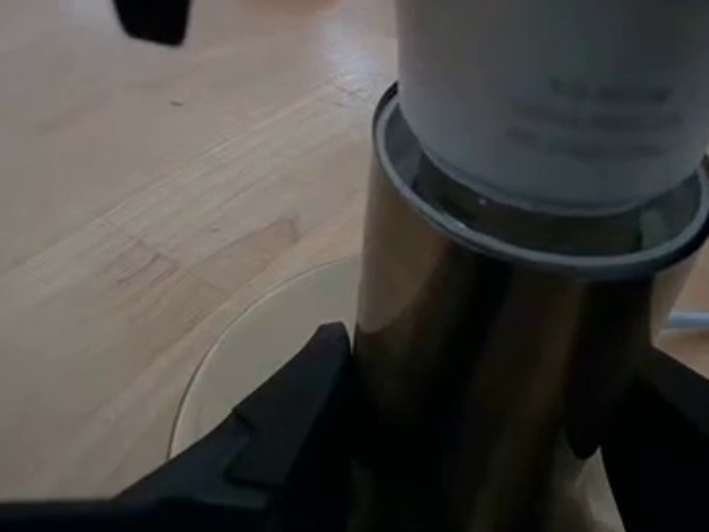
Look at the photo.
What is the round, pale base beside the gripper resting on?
A light wooden surface.
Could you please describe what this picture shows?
The picture shows a close view of a metallic, brass-toned cylinder with a white object at its open top, with black gripper parts in the foreground and a pale round base on a light wooden surface behind.
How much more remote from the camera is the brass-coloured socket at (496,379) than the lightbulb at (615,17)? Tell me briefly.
The gap is 1.0 inches.
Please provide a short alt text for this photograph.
A white rounded object with faint printing sits at the open top of a shiny brass-coloured cylinder above a wooden surface.
